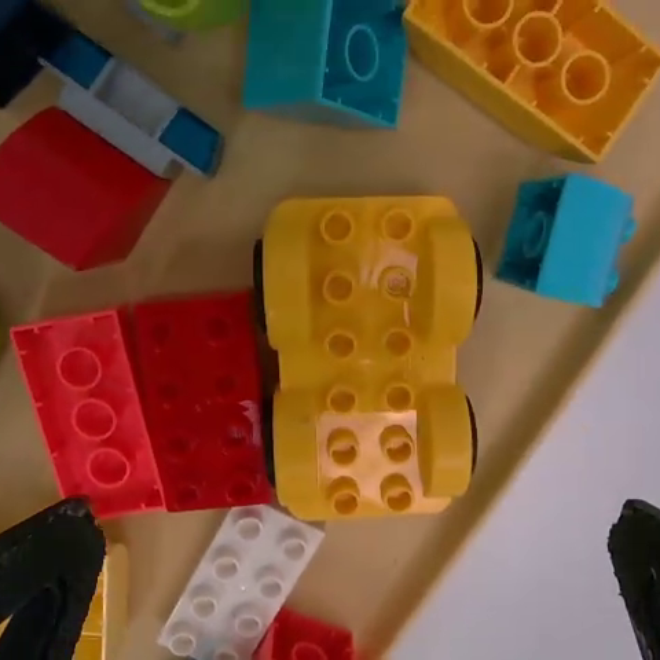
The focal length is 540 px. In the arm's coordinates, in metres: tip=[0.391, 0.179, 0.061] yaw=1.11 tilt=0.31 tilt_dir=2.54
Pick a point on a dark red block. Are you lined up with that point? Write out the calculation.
Dark red block: at (200, 399)
Going straight down, the gripper lands at: (344, 422)
Offset right in the image ≈ -0.042 m
Offset up in the image ≈ 0.007 m
Image right, in the arm's axes = (cos(yaw), sin(yaw)) = (cos(1.11), sin(1.11)) = (0.445, 0.896)
Image up, in the arm's axes = (-sin(yaw), cos(yaw)) = (-0.896, 0.445)
Move = offset right · image right + offset up · image up = -0.042 · (0.445, 0.896) + 0.007 · (-0.896, 0.445) = (-0.025, -0.035) m
New position = tip + move = (0.391, 0.179) + (-0.025, -0.035) = (0.366, 0.144) m
Length of the move = √((-0.025)² + (-0.035)²) = 0.043 m
Lined up (within 0.02 m)? 0.043 ≥ 0.02, so no
